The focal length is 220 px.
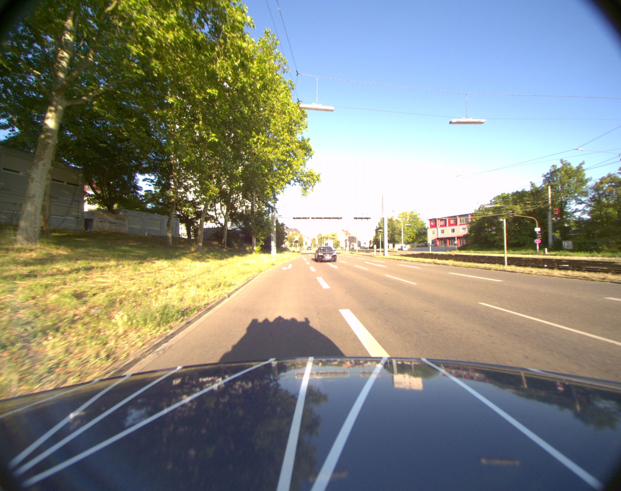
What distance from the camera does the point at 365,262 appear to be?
67.6ft

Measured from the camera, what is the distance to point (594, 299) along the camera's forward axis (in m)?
6.26

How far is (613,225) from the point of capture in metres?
31.9

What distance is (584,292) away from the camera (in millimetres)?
7129

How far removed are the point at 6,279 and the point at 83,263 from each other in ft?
10.8

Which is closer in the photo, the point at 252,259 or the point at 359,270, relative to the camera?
the point at 359,270

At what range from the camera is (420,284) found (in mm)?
9178

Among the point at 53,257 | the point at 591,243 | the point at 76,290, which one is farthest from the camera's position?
the point at 591,243

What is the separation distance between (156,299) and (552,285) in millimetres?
14170

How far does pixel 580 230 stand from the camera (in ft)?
107

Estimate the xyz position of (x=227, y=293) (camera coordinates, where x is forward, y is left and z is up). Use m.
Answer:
(7.88, 3.06, -1.66)

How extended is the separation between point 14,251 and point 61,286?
141 inches

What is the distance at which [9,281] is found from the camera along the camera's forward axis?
5.83m

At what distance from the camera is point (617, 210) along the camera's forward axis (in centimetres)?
2834

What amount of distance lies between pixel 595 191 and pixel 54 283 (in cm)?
5226

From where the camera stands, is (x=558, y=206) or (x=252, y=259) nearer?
(x=252, y=259)

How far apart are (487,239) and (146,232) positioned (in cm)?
6421

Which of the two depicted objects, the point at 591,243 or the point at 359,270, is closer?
the point at 359,270

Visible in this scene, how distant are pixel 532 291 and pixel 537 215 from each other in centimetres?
4575

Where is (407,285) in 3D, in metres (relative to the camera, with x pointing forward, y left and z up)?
(9.08, -4.00, -1.55)

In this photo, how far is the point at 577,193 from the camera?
1356 inches

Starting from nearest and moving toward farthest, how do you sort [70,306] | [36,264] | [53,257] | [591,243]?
1. [70,306]
2. [36,264]
3. [53,257]
4. [591,243]

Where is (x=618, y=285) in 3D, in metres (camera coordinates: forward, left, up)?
(7.97, -11.20, -1.38)
